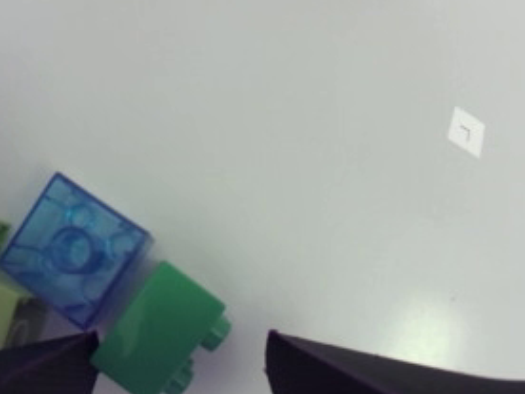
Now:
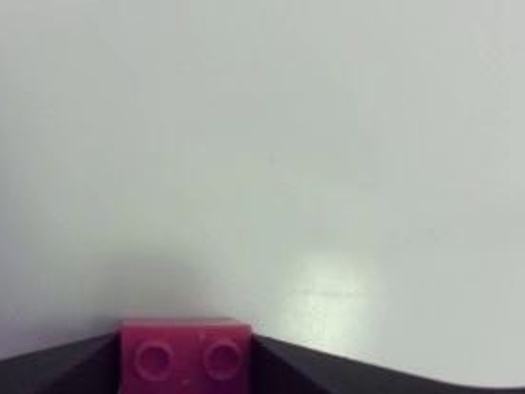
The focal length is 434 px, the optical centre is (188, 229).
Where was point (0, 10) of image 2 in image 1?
[510, 321]
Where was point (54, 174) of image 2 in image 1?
out of view
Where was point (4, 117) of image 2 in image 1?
out of view
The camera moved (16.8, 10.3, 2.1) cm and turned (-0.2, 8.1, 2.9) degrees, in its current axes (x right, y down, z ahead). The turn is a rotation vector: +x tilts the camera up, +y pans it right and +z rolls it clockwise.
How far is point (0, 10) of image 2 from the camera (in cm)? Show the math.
Same point in image 1: (510, 321)
Lens distortion: too large to triangulate
Estimated depth ≈ 12.4 cm
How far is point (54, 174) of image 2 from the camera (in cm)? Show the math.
Same point in image 1: out of view, so can't triangulate
Estimated depth ≈ 12.0 cm
